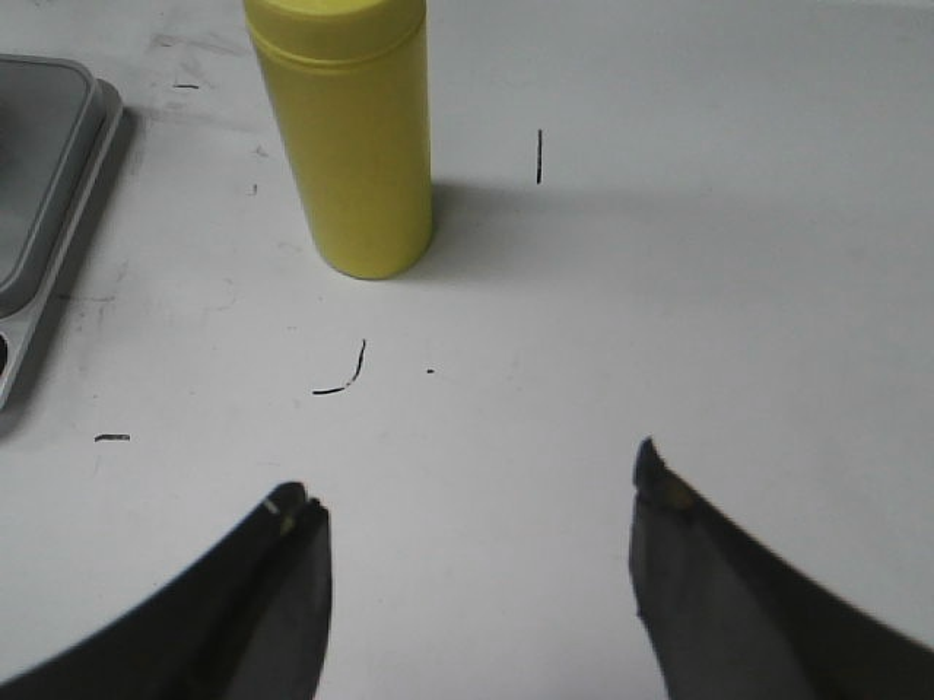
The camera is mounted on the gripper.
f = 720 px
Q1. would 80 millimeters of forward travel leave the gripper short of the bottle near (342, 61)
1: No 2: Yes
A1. 2

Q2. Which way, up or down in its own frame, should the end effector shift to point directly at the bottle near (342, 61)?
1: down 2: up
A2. 2

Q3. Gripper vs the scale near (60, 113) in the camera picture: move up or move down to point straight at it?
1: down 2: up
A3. 2

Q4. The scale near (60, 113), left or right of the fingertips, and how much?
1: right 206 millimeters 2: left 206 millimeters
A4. 2

